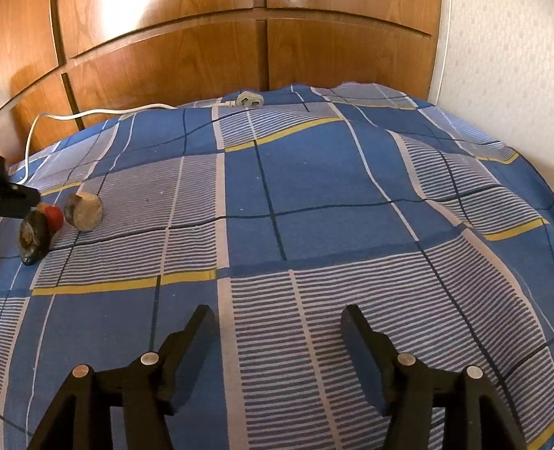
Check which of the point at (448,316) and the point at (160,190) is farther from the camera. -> the point at (160,190)
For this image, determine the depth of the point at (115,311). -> 4.7 inches
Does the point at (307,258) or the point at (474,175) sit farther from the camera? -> the point at (474,175)
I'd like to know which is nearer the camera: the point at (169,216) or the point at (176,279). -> the point at (176,279)
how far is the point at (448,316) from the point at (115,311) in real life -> 7.6 inches
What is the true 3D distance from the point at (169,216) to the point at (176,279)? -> 2.5 inches
